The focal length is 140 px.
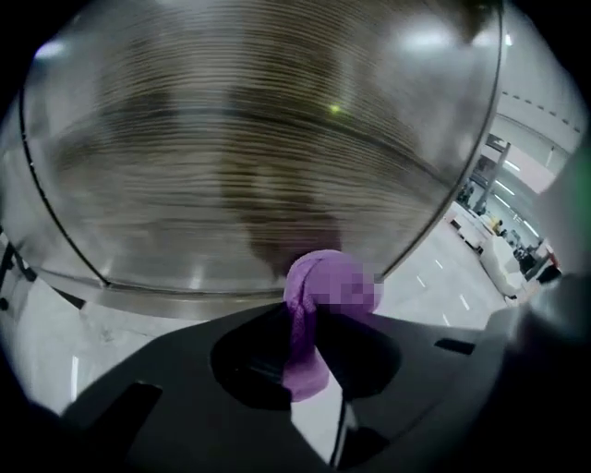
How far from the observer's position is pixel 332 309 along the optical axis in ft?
0.301

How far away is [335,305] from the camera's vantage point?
0.091m

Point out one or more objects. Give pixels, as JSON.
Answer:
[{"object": "cloth", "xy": [319, 297]}, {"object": "brushed steel cabinet door", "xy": [259, 158]}]
